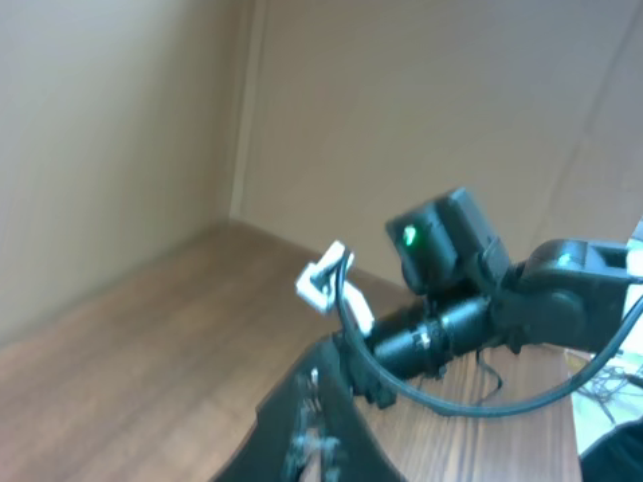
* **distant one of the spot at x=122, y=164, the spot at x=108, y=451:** the spot at x=122, y=164
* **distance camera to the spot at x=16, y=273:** 23.6 inches
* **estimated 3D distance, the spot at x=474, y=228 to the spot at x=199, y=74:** 25.8 inches
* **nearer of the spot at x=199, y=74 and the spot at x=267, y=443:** the spot at x=267, y=443
